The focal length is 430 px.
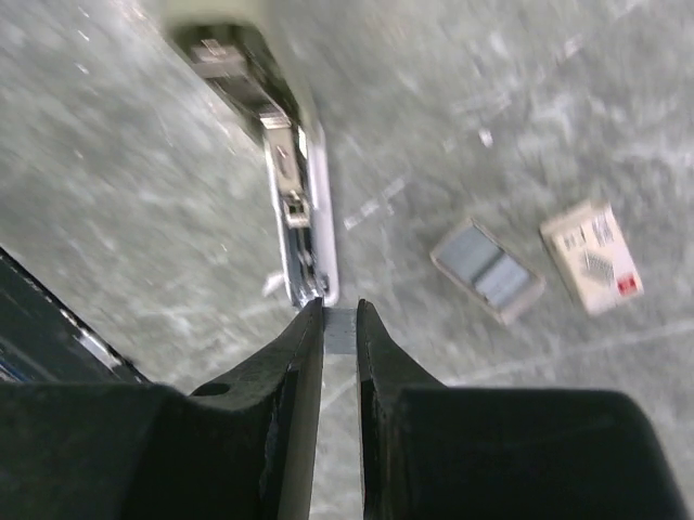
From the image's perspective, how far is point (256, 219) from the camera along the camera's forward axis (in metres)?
0.239

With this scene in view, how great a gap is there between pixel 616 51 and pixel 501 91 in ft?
0.183

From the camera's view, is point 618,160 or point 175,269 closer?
point 618,160

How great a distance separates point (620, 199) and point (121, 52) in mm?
270

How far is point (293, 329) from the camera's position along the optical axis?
0.115m

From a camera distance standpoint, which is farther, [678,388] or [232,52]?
[678,388]

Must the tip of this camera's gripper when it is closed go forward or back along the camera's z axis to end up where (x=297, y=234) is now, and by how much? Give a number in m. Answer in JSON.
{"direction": "forward", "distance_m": 0.065}

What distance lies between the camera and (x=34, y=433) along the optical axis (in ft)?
0.106

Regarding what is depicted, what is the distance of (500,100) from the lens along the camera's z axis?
0.212m

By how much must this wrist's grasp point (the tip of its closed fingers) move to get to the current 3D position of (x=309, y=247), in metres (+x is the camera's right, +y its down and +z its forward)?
(-0.018, -0.024, 0.070)

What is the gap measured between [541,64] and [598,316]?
0.478ft

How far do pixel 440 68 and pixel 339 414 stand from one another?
0.215 metres

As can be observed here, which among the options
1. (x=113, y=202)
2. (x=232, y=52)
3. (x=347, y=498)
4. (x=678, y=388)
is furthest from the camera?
(x=347, y=498)

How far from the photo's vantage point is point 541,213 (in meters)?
0.231

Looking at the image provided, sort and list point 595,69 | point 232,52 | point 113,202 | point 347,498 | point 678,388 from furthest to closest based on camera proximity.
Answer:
1. point 347,498
2. point 678,388
3. point 113,202
4. point 595,69
5. point 232,52

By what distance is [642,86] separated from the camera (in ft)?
0.680

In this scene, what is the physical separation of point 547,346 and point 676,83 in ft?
0.502

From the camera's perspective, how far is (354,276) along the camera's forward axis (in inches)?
9.75

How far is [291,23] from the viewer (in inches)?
8.08

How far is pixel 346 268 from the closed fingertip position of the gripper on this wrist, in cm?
9.8

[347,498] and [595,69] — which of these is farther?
[347,498]

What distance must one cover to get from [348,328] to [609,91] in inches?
6.91

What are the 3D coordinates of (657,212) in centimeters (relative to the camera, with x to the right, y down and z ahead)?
(16.3, -2.4, 22.8)

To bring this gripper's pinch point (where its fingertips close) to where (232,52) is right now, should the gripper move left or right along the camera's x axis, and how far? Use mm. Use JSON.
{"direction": "left", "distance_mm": 28}

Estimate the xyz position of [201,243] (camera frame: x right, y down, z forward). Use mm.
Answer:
(-88, -8, 245)

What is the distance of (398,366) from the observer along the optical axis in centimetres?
8.9

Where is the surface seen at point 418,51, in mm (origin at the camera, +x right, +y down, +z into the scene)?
(31, -100, 207)
